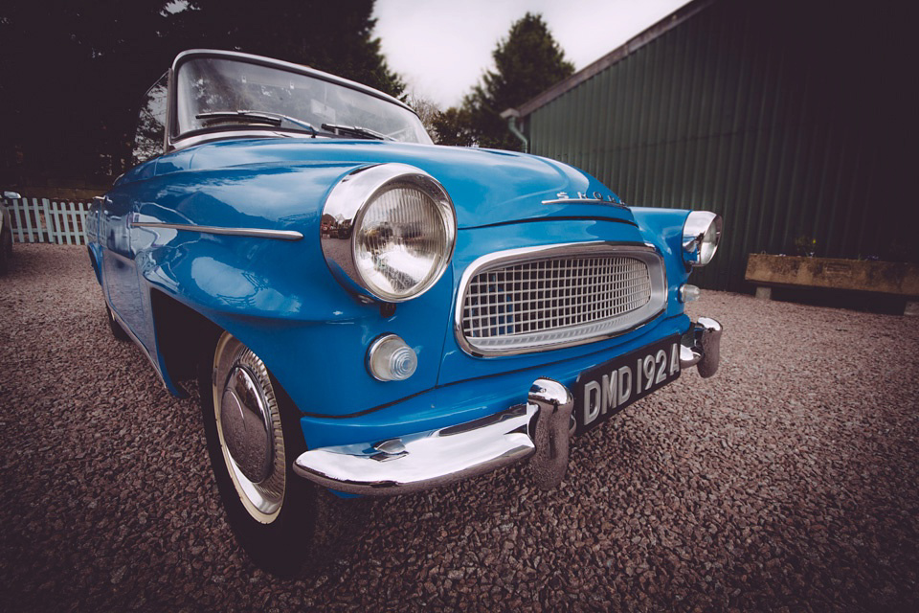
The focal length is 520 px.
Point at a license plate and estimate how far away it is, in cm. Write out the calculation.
Location: (624, 381)
Endpoints: (574, 412), (679, 348)
Size in the image = sqrt((679 - 574)^2 + (412 - 348)^2) = 123 px
Real size: about 28.4 cm
Depth = focal length * real size / size in the image = 520 * 28.4 / 123 = 120.1 cm
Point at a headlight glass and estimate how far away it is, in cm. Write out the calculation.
Location: (389, 231)
Endpoints: (388, 164), (390, 301)
Size in the image = sqrt((390 - 388)^2 + (301 - 164)^2) = 137 px
Real size: about 23.2 cm
Depth = focal length * real size / size in the image = 520 * 23.2 / 137 = 88.1 cm
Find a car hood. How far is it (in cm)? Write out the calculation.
Location: (450, 165)
Endpoints: (163, 157), (630, 215)
Size in the image = sqrt((630 - 163)^2 + (215 - 157)^2) = 471 px
Real size: about 105.6 cm
Depth = focal length * real size / size in the image = 520 * 105.6 / 471 = 116.6 cm
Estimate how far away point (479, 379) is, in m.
1.037
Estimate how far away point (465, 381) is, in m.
1.020
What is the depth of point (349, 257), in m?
0.823
